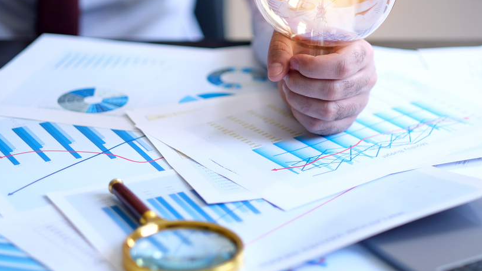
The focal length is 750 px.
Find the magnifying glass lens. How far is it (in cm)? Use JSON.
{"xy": [182, 250], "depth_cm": 44.2}
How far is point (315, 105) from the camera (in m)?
0.594
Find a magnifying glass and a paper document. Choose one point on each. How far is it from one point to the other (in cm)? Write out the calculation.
Magnifying glass: pixel (175, 247), depth: about 44.4 cm
Paper document: pixel (266, 219), depth: about 48.6 cm
Difference across the image: about 5.4 cm
Depth difference = 48.6 - 44.4 = 4.2 cm
Total distance = sqrt(difference across the image^2 + depth difference^2) = sqrt(5.4^2 + 4.2^2) = 6.8 cm
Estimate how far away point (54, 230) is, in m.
0.472
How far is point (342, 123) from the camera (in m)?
0.606
